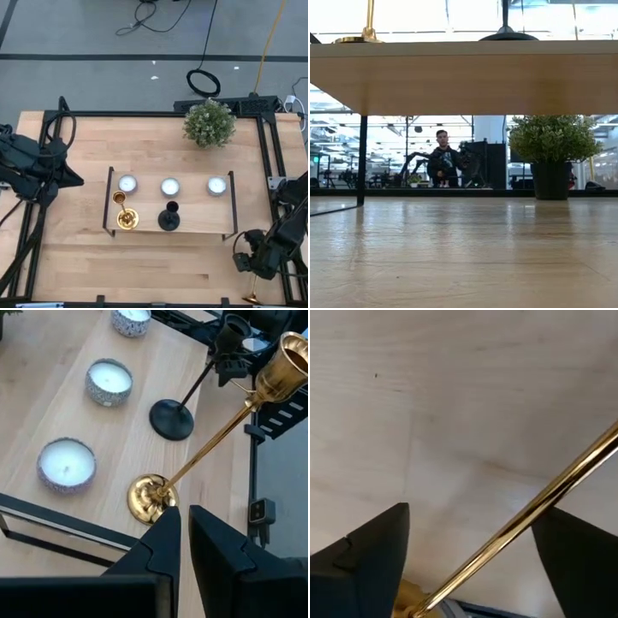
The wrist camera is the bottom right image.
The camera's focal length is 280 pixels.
gripper translation to the gold candle stick holder at (x=570, y=477) ... right by 1.2 inches, up by 0.8 inches, back by 0.5 inches
